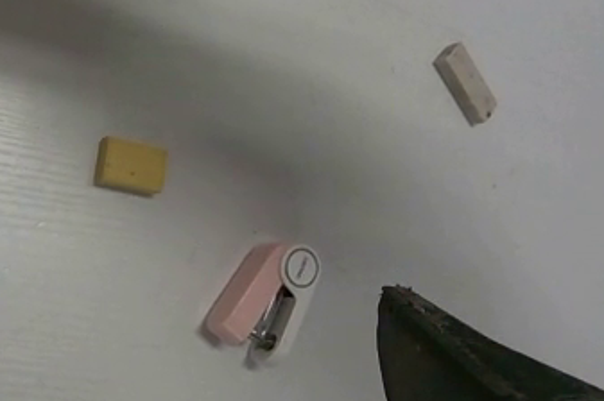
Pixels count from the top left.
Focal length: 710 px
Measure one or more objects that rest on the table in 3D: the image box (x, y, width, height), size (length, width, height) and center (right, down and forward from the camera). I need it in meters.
1. pink stapler: [204, 243, 117, 113]; [0.061, 0.044, 0.026]; [-0.023, 0.050, 0.374] m

